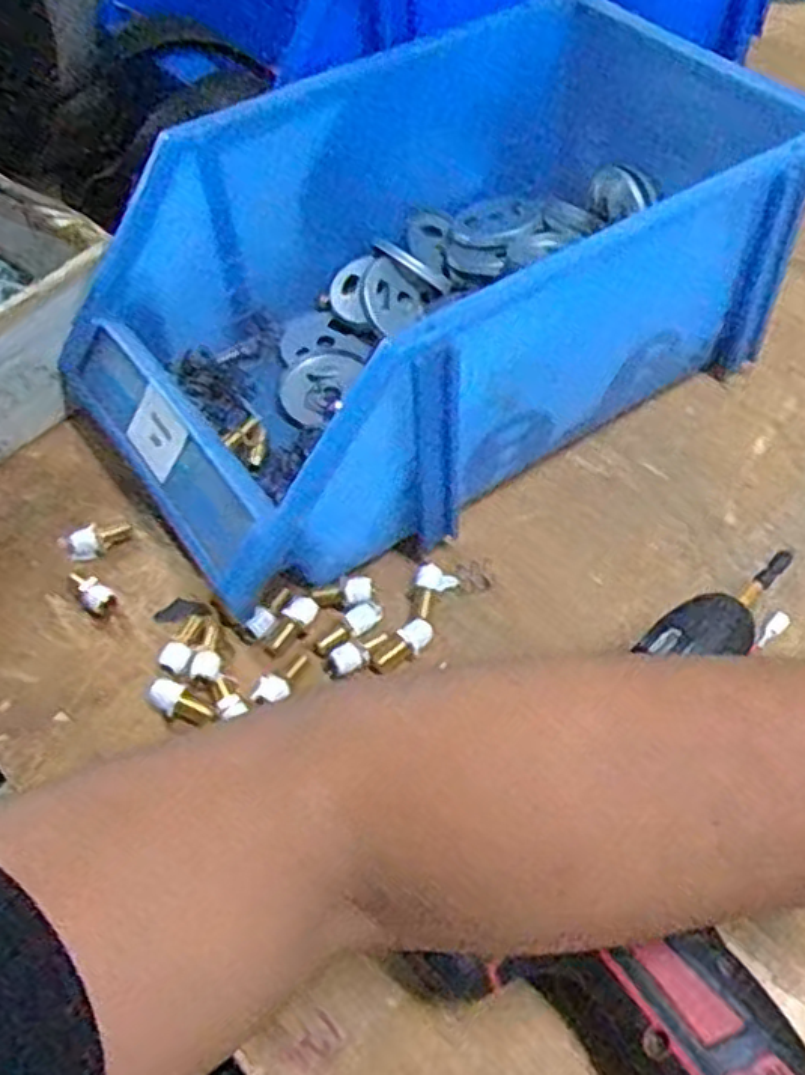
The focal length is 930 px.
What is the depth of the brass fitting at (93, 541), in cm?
43.8
